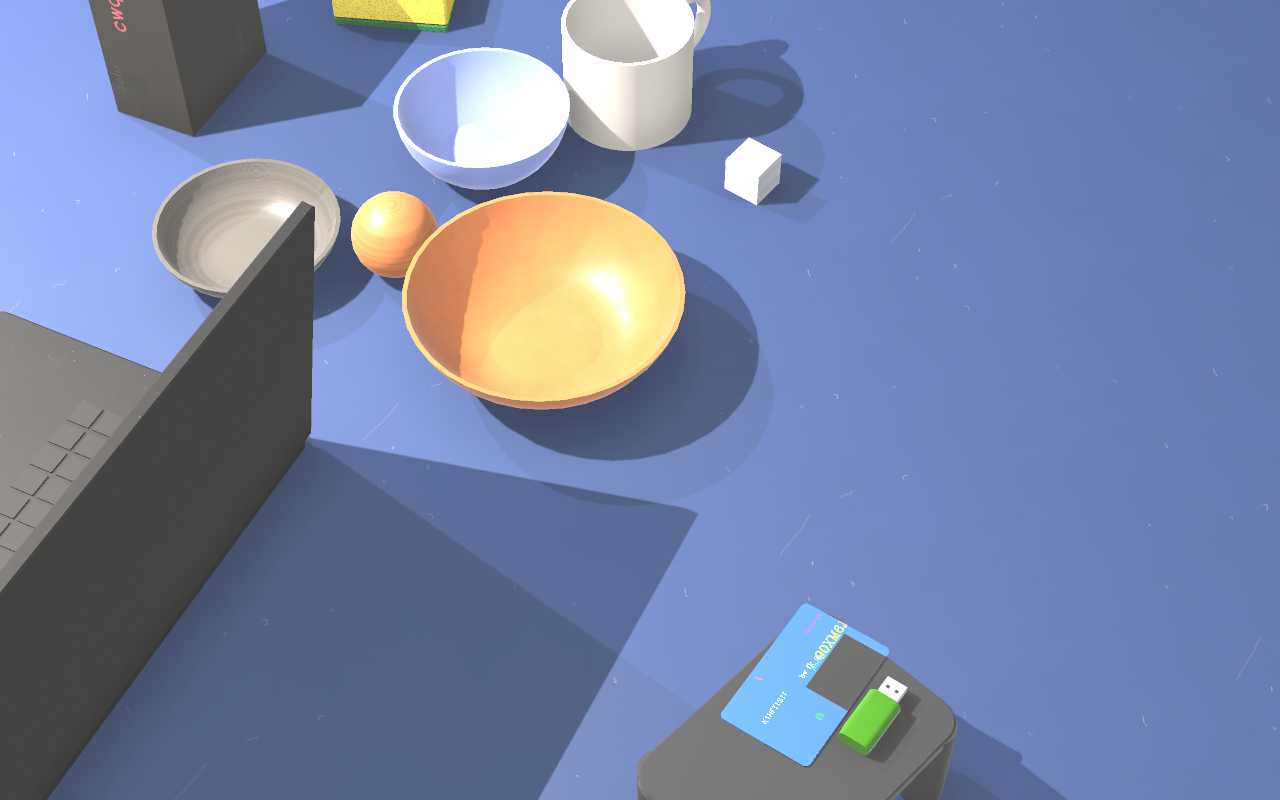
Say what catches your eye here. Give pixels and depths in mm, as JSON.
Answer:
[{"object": "bowl", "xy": [543, 299], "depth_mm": 1311}]

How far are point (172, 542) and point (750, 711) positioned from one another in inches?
12.85

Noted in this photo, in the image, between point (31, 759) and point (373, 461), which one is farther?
point (373, 461)

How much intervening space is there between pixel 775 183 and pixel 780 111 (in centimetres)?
7.7

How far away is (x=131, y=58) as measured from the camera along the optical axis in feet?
4.52

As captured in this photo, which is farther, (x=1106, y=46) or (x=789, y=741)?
(x=1106, y=46)

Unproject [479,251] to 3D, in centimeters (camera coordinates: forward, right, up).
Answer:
(130.9, -10.5, 9.7)

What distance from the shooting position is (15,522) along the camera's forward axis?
1187mm

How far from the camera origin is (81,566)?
98.1cm

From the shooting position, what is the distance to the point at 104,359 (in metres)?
1.27

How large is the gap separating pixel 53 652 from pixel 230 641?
0.16m

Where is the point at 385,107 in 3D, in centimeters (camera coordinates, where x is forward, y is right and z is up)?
(143.3, -18.2, 21.0)

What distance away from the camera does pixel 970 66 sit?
1.46 metres

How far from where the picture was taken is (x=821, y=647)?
1.07 meters

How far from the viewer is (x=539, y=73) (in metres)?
1.39

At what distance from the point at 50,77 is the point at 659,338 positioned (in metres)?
0.52

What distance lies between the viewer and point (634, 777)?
1094mm

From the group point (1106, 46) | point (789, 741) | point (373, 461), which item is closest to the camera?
point (789, 741)
